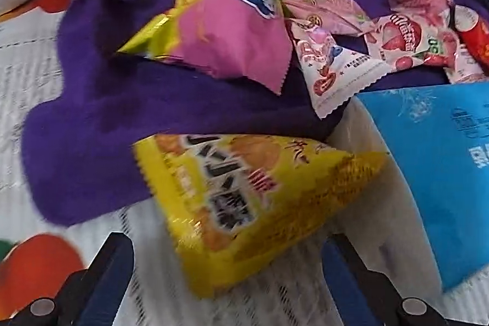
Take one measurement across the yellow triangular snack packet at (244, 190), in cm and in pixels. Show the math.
True size ~ 7.3 cm
Endpoints: (166, 223), (342, 150)
Size in pixels = sqrt((342 - 166)**2 + (223 - 150)**2) = 191 px
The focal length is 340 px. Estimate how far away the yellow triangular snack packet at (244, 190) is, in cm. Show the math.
Depth = focal length * true size / size in pixels = 340 * 7.3 / 191 = 13.0 cm
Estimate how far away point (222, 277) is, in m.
0.129
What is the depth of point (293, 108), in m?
0.149
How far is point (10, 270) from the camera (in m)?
0.131
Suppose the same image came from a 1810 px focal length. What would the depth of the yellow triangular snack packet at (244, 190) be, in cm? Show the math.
Depth = focal length * true size / size in pixels = 1810 * 7.3 / 191 = 69.2 cm
